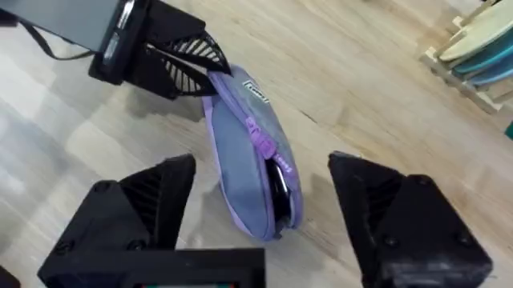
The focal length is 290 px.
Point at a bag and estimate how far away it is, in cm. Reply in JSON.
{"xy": [240, 160], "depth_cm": 31.3}
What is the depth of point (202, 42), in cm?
30.4
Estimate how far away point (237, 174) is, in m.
0.320
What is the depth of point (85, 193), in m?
0.375
